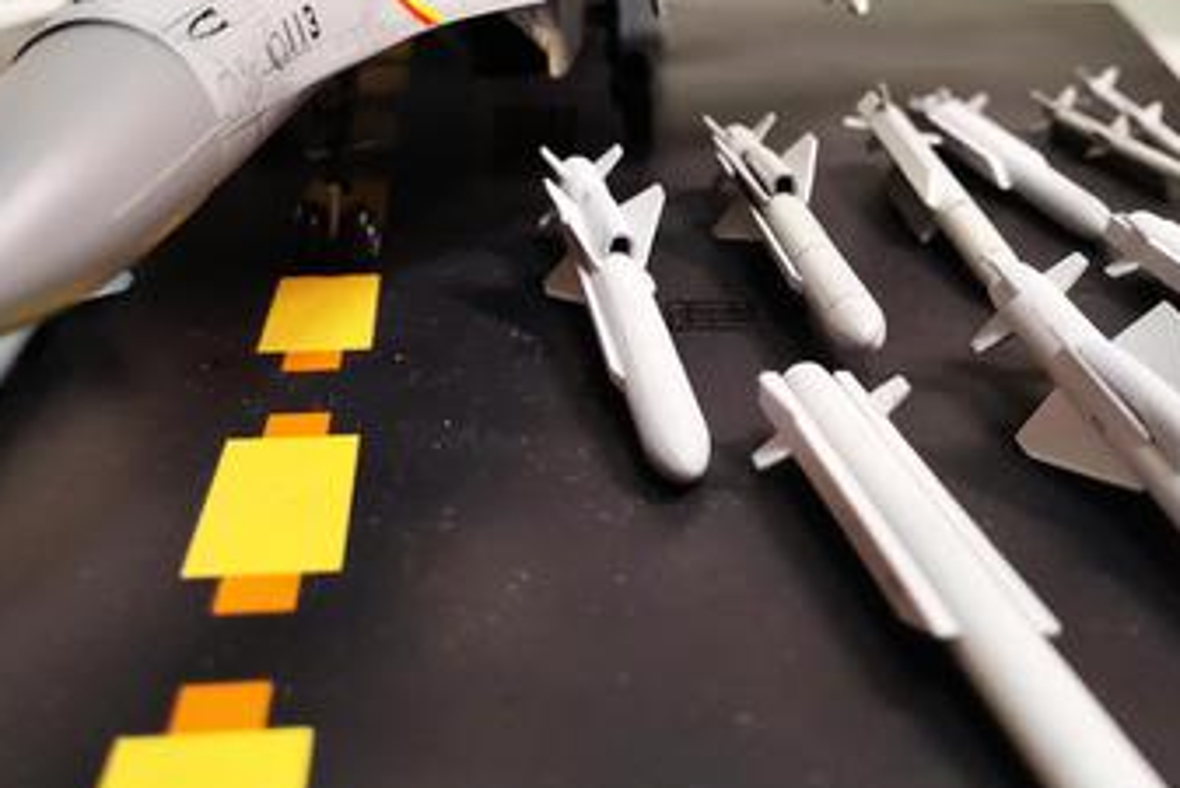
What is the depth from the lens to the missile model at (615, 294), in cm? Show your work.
Opposite edges: (613, 146), (678, 485)
True size across the view ≈ 3.9 cm
Size in pixels = √((678 - 613)² + (485 - 146)²) = 345 px
Focal length ≈ 1500 px
Distance = focal length · true size / size in pixels = 1500 · 3.9 / 345 = 17.0 cm
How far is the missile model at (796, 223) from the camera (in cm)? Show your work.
Opposite edges: (767, 114), (859, 354)
True size across the view ≈ 3.4 cm
Size in pixels = √((859 - 767)² + (354 - 114)²) = 257 px
Distance = focal length · true size / size in pixels = 1500 · 3.4 / 257 = 19.8 cm
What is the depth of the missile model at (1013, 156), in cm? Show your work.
Opposite edges: (920, 95), (1104, 242)
True size across the view ≈ 3.6 cm
Size in pixels = √((1104 - 920)² + (242 - 95)²) = 236 px
Distance = focal length · true size / size in pixels = 1500 · 3.6 / 236 = 22.9 cm
